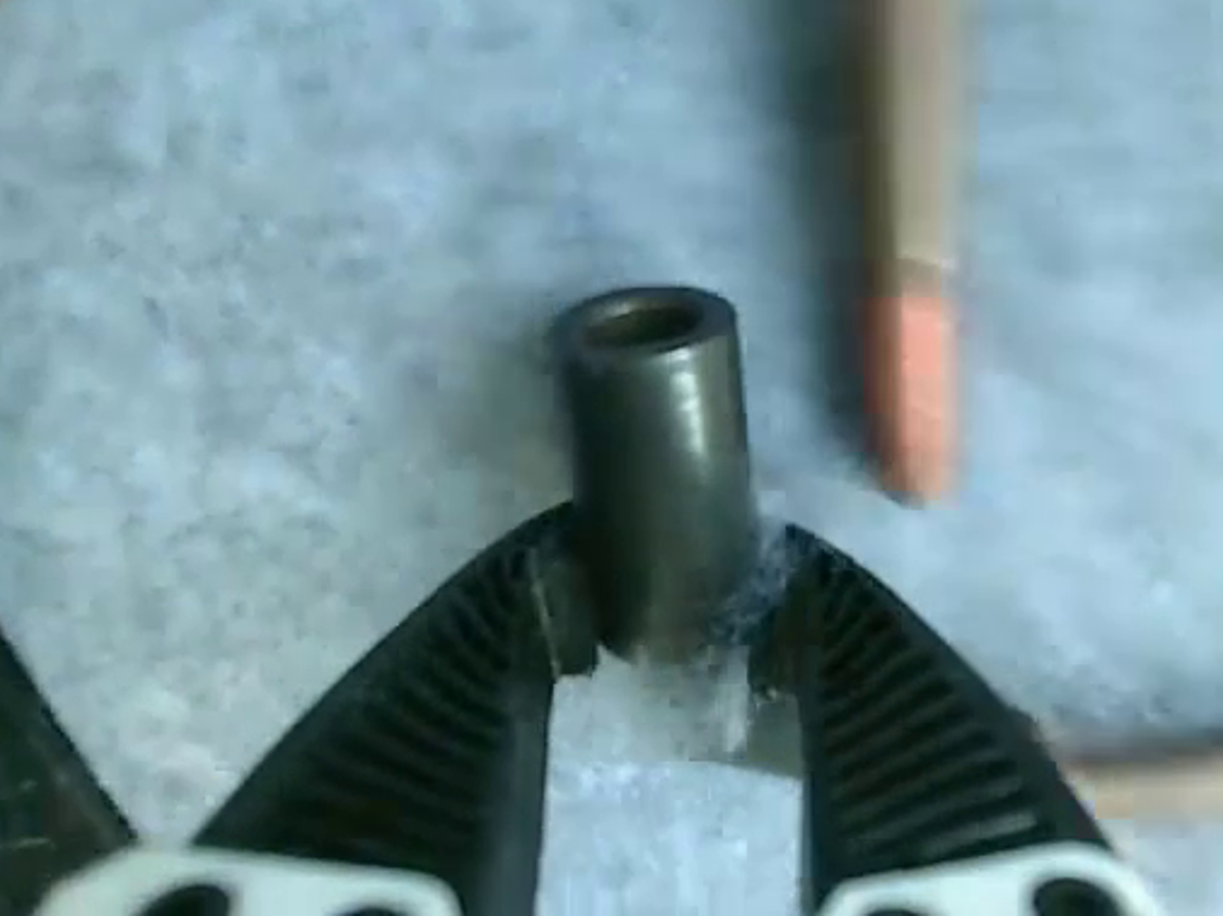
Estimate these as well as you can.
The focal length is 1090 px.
The image puts the bolt near column 909, row 117 at a depth of 0.093 meters.
The real width of the sleeve near column 653, row 431 is roughly 0.017 meters.
distance from the bolt near column 909, row 117 to the sleeve near column 653, row 431 is roughly 0.036 meters
